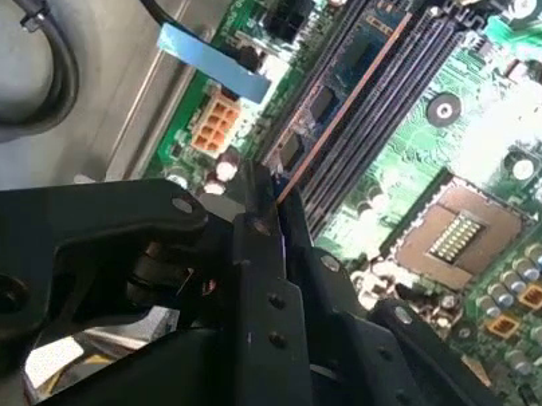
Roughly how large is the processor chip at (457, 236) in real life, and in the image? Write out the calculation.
True span: about 4.0 cm
Edge pixels: (429, 278), (485, 196)
Span in the image = sqrt((485 - 429)^2 + (278 - 196)^2) = 99 px
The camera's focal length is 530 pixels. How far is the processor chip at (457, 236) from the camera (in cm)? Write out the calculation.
Distance from the camera = focal length * true span / span in the image = 530 * 4.0 / 99 = 21.4 cm
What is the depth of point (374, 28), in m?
0.163
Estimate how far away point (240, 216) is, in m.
0.127
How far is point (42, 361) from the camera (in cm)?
19.9
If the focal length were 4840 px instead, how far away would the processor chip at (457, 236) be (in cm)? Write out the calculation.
Distance from the camera = focal length * true span / span in the image = 4840 * 4.0 / 99 = 195.6 cm
